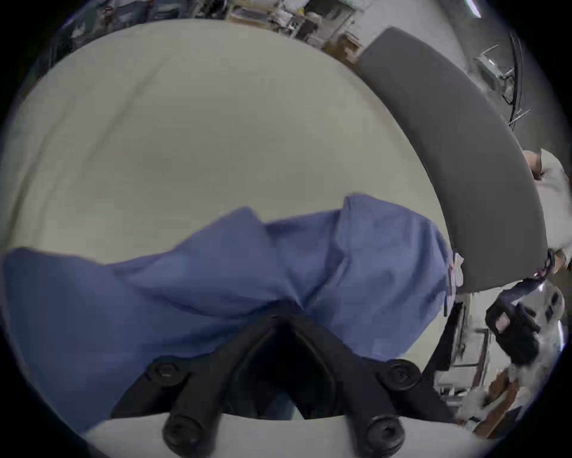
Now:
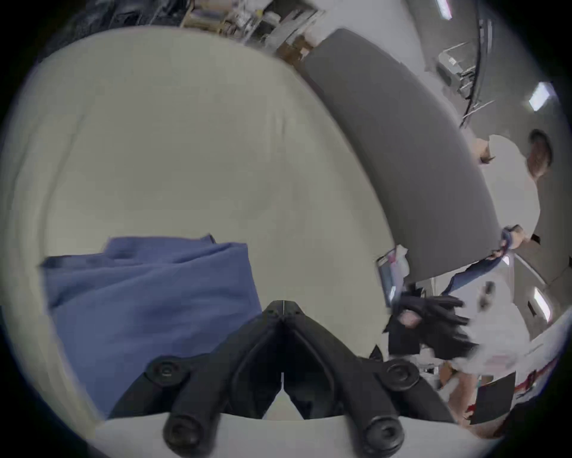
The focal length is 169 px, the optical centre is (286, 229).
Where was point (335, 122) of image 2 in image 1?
[396, 117]
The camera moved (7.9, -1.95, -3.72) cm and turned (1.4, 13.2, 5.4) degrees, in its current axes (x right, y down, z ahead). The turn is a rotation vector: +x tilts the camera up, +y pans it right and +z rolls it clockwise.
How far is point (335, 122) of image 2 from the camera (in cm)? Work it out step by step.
Match in image 1: (396, 117)
Lens distortion: too large to triangulate
Depth by eye ≈ 73.4 cm
